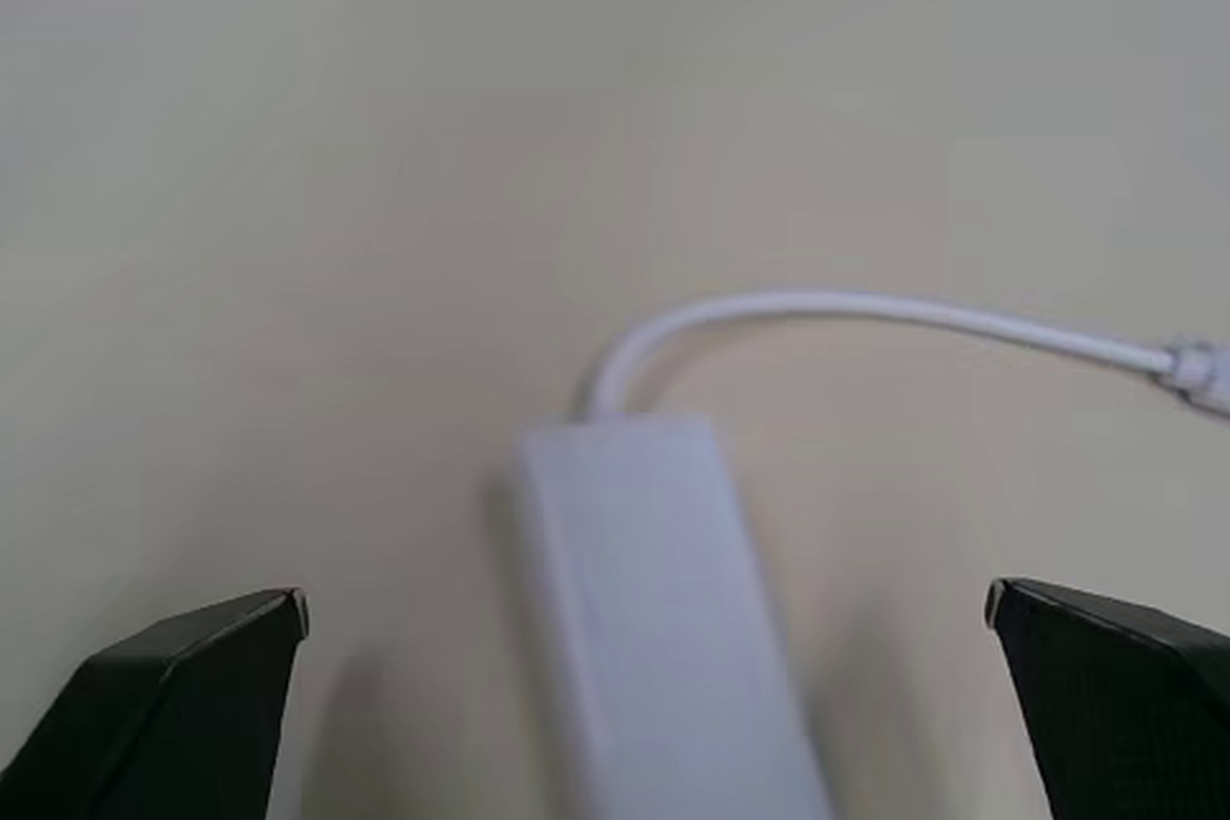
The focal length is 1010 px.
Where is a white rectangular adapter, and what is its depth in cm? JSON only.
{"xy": [628, 583], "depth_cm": 11.7}
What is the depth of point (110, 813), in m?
0.06
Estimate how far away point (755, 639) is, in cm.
11.5
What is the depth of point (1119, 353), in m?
0.15
